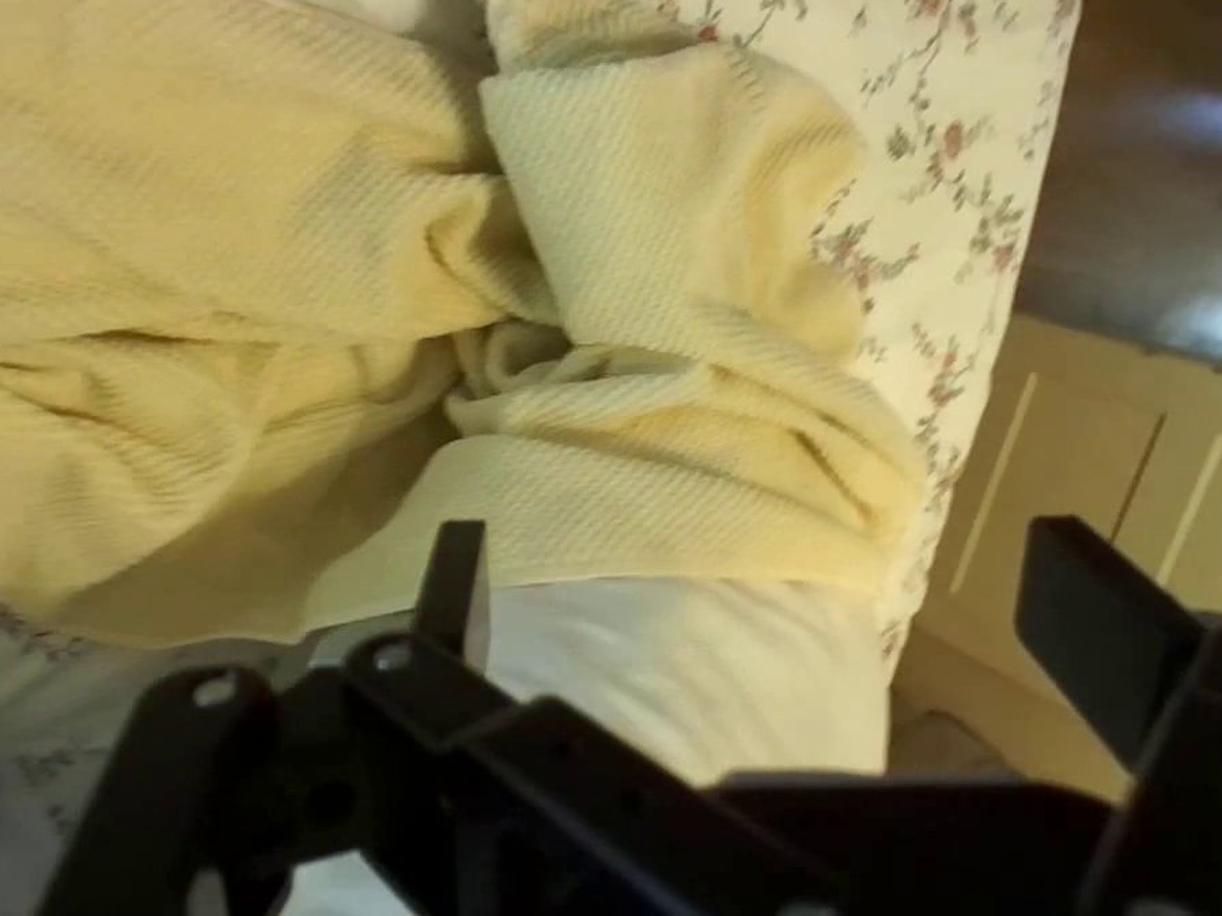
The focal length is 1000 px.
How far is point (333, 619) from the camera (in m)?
0.435
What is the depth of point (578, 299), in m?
0.424
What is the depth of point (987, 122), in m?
0.671
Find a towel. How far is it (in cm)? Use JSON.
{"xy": [207, 292], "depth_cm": 41.0}
